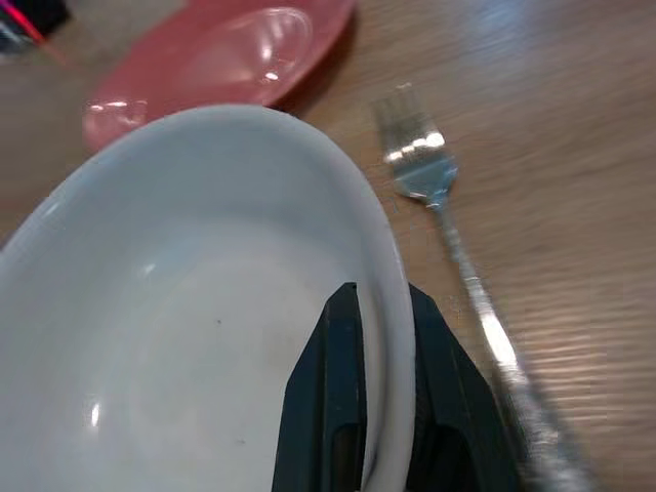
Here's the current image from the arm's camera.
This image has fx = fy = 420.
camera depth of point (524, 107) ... 165 millimetres
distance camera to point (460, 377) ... 71 millimetres
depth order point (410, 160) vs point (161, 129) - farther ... Point (410, 160)
